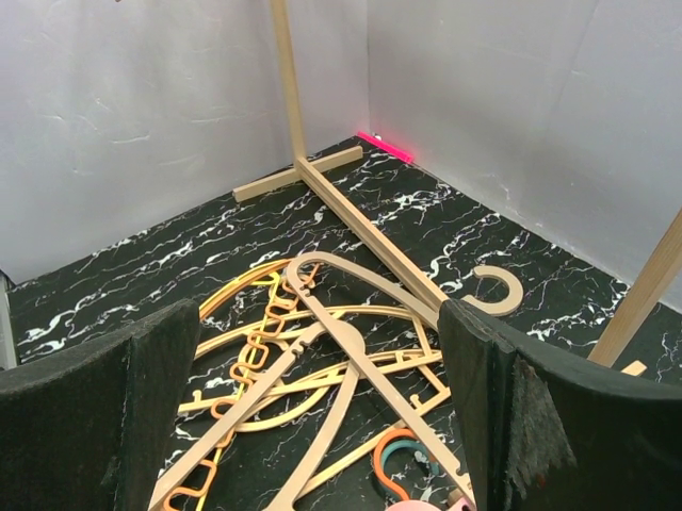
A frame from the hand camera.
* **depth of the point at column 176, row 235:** 71.1 cm.
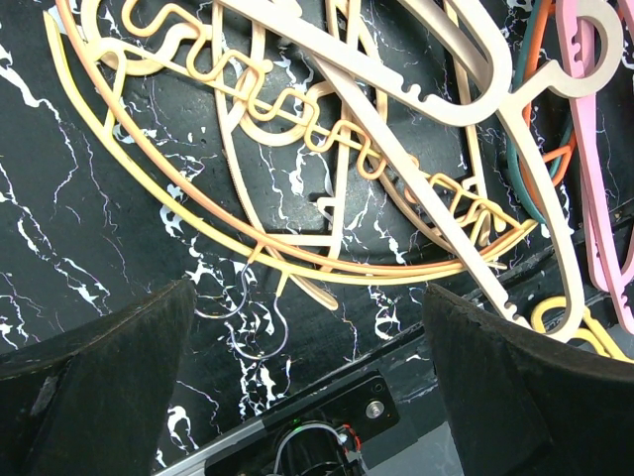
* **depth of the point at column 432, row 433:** 43.9 cm.
